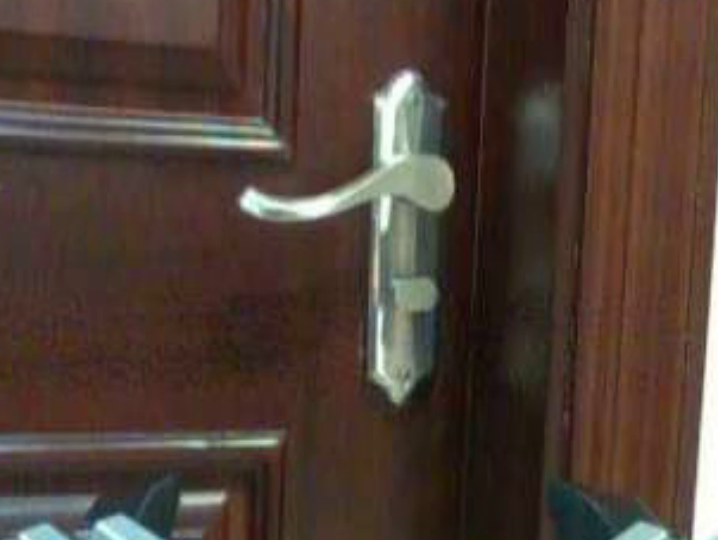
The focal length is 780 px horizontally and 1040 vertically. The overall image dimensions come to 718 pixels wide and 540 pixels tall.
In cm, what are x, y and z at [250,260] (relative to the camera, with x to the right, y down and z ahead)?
(-6.0, -0.4, 42.8)

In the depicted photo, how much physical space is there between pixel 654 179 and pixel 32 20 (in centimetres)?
31.5

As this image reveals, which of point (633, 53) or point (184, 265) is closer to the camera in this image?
point (633, 53)

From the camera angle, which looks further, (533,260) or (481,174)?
(481,174)

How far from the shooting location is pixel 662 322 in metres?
0.369

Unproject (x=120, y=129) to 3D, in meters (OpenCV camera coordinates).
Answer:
(-0.127, -0.056, 0.405)

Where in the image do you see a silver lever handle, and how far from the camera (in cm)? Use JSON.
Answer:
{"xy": [372, 189], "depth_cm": 39.8}

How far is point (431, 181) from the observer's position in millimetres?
406

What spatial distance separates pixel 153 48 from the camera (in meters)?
0.407

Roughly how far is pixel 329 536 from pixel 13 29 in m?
0.272

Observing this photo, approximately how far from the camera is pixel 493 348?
1.419 ft

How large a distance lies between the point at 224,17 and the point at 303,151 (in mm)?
69

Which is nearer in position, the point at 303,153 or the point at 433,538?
the point at 303,153

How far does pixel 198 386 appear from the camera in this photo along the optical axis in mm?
426

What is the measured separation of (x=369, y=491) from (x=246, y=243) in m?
0.131

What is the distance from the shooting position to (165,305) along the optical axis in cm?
41.8

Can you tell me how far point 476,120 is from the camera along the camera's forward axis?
17.66 inches

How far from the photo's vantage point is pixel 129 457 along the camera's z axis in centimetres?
42.0
